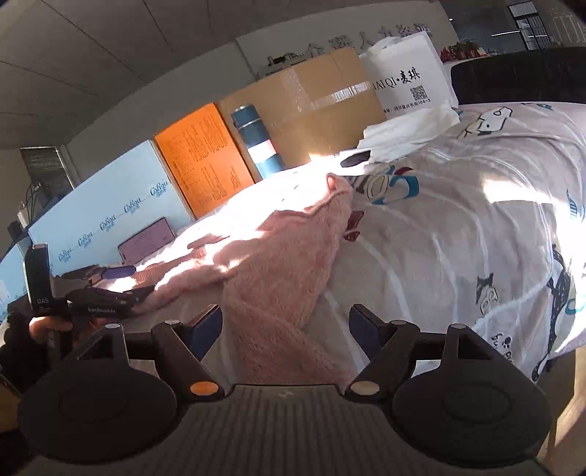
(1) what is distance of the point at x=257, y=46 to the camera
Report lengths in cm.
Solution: ~348.2 cm
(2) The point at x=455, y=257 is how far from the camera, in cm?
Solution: ~17.6 cm
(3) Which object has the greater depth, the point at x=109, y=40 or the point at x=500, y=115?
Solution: The point at x=109, y=40
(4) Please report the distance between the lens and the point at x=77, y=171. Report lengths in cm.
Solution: ~348.8 cm
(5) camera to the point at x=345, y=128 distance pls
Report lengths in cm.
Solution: ~68.2 cm
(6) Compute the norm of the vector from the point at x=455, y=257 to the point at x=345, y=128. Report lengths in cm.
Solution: ~60.2 cm
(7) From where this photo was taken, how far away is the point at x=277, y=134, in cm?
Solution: ~69.6 cm
